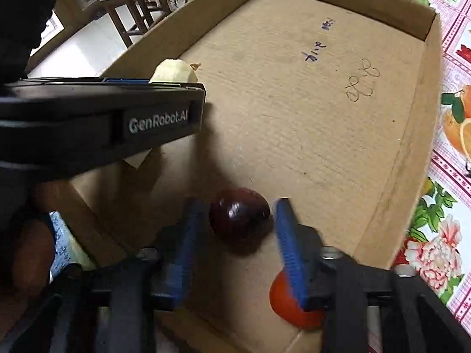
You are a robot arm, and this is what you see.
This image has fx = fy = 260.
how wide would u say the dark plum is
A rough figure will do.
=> 29 millimeters
